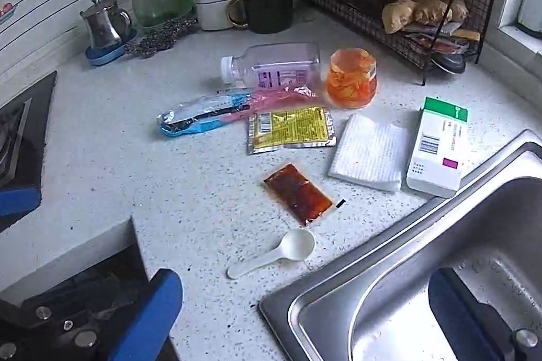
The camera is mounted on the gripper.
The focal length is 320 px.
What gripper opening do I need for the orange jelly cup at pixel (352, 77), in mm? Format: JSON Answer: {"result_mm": 65}
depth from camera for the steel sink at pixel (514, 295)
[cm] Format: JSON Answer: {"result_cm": 41.9}
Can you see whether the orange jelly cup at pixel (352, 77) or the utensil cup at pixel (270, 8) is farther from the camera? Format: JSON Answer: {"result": "utensil cup"}
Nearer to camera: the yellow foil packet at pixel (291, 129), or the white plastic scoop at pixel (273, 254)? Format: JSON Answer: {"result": "white plastic scoop"}
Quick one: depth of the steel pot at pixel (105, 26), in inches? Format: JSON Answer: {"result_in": 18.8}
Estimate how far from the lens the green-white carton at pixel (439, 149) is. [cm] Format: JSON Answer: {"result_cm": 32.1}
